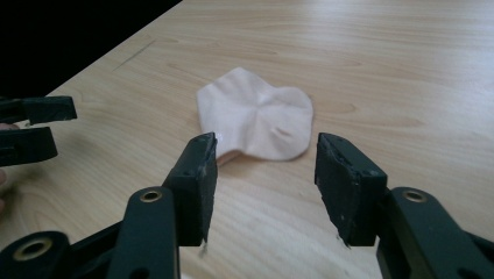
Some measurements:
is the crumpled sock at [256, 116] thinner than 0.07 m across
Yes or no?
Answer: no
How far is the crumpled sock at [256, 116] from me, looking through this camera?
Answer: roughly 21.2 cm
